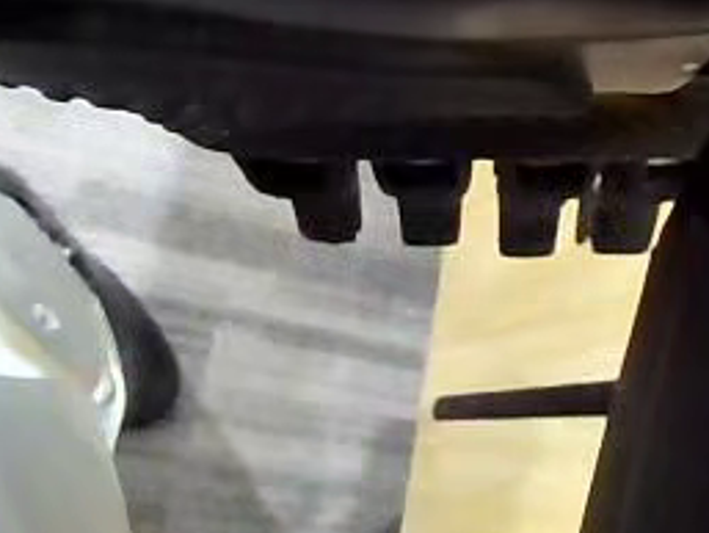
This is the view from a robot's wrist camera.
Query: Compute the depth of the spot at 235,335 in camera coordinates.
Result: The depth of the spot at 235,335 is 60.6 cm.
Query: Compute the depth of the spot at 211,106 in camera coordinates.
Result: The depth of the spot at 211,106 is 7.5 cm.
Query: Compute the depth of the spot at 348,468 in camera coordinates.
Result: The depth of the spot at 348,468 is 61.8 cm.
